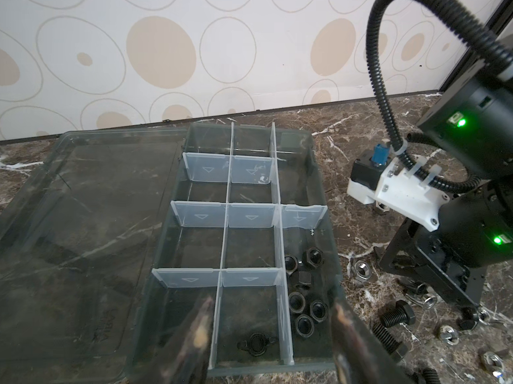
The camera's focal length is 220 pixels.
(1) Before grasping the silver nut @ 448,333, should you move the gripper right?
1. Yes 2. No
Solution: 1.
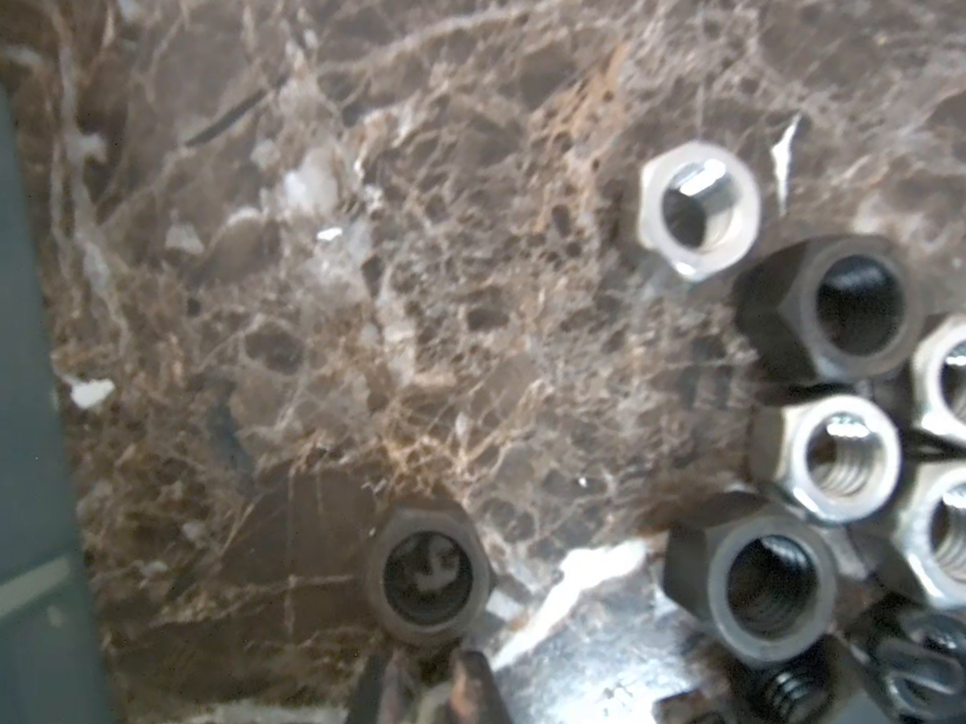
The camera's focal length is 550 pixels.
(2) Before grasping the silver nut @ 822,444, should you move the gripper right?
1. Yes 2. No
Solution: 1.
